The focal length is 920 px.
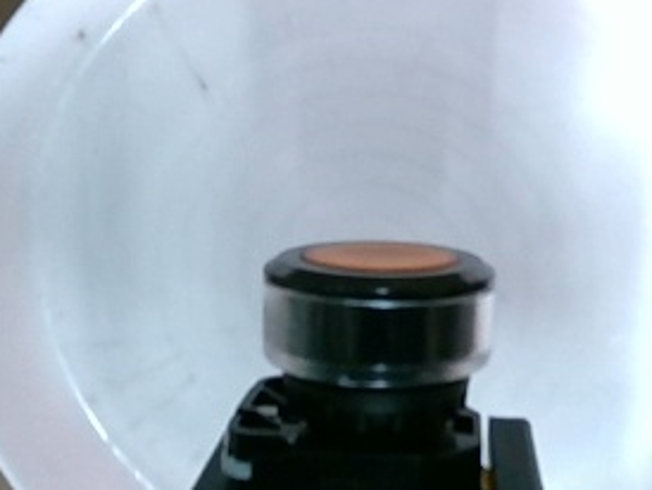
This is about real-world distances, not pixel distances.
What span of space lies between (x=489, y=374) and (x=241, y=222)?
0.218ft

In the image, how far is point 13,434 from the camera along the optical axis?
0.753 ft

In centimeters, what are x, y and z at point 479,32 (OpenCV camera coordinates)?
(3.2, -4.5, 18.8)

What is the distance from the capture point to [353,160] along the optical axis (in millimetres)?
204

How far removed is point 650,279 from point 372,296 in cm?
8.9

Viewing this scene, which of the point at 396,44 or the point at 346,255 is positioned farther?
the point at 396,44

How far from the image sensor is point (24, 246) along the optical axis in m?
0.221

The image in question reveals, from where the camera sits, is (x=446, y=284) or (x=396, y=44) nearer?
(x=446, y=284)

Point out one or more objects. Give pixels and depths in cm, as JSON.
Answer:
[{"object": "pink plate", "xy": [105, 184], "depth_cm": 21.6}, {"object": "orange switch", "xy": [377, 310], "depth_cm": 13.5}]

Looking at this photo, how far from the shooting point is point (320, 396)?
14.0cm

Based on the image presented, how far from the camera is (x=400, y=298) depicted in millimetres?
136

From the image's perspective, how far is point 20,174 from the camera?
0.213 metres

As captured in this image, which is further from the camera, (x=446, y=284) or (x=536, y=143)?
(x=536, y=143)

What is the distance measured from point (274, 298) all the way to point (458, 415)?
0.034m

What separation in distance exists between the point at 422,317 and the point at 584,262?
3.05 inches

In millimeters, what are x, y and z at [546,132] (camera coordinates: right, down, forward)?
(47, -24, 192)

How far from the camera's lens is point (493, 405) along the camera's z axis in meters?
0.216

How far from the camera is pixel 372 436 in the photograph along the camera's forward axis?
0.455 feet
